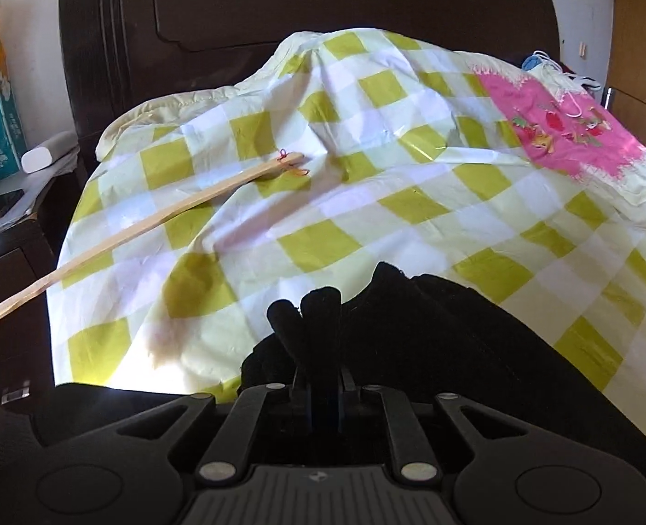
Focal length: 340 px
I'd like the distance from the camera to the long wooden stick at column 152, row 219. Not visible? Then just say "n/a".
Approximately 12.7 inches.
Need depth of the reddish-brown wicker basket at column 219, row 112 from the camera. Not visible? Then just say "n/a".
n/a
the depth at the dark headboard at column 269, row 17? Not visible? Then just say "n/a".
Approximately 22.5 inches.
